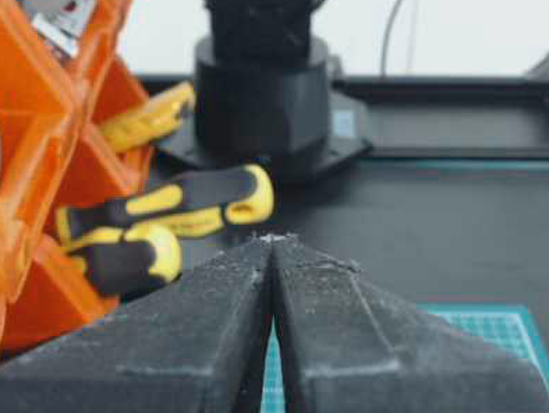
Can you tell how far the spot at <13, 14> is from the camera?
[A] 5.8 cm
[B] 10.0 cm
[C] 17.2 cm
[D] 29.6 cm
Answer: D
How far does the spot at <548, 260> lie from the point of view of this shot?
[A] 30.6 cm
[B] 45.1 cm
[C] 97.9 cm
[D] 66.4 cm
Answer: D
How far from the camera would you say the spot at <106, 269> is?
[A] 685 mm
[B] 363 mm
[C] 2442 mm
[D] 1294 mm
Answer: B
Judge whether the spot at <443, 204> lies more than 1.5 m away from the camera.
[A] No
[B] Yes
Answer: A
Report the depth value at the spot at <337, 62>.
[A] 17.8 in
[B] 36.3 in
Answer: B
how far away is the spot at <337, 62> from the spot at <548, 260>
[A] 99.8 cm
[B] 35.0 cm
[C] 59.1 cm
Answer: B
